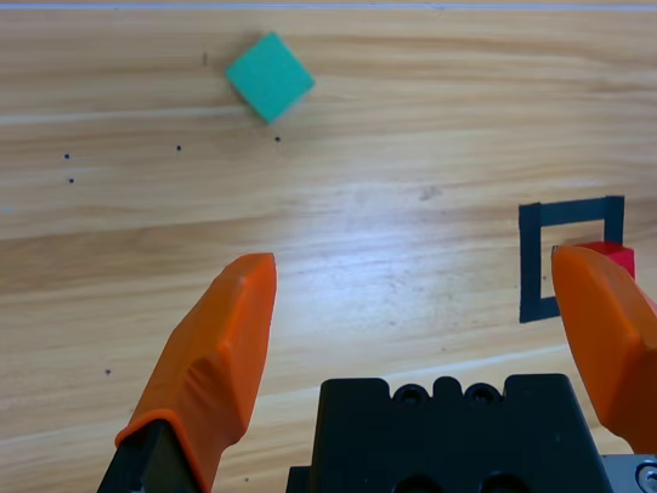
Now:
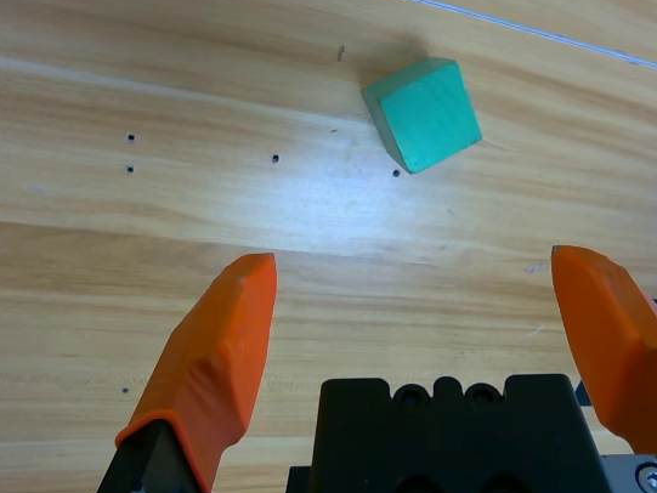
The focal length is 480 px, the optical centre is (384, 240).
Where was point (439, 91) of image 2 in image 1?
[267, 55]
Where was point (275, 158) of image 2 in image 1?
[178, 148]
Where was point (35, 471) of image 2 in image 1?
[50, 462]
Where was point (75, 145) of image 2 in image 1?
[28, 170]
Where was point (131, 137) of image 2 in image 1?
[67, 156]
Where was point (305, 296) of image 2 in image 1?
[235, 259]
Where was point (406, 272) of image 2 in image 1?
[314, 221]
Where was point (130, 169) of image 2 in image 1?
[71, 180]
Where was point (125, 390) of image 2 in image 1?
[108, 371]
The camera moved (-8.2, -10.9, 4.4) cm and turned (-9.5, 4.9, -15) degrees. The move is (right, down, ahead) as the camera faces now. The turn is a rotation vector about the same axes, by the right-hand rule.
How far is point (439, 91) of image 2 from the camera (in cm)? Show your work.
Match in image 1: (267, 55)
Lens distortion: small
With the camera's turn undone = (267, 55) rotated by (9.5, -4.9, 15) degrees = (280, -82)
Disparity in y = -82 - 91 = -173 px
Pixels from centre = -82 - 240 = -322 px
Depth = (focal length · move down - pixels from centre · move ahead) / disparity = (480 · (-10.9) - (-322) · 4.4) / (-173) = (-5232 - (-1416.8)) / (-173) = -3815.2 / (-173) = 22.1 cm
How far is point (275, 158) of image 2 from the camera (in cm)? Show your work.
Match in image 1: (178, 148)
Lens distortion: small
With the camera's turn undone = (178, 148) rotated by (9.5, -4.9, 15) degrees = (159, -5)
Disparity in y = -5 - 158 = -163 px
Pixels from centre = -5 - 240 = -245 px
Depth = (focal length · move down - pixels from centre · move ahead) / disparity = (480 · (-10.9) - (-245) · 4.4) / (-163) = (-5232 - (-1078)) / (-163) = -4154 / (-163) = 25.5 cm
